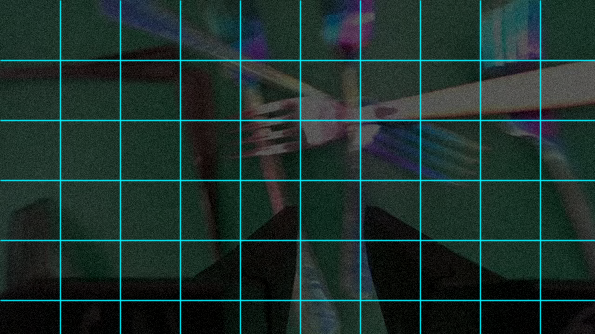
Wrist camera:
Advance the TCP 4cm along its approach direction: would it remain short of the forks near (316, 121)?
yes

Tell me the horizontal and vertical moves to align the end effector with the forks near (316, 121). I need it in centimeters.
0.1cm left / 2.5cm up

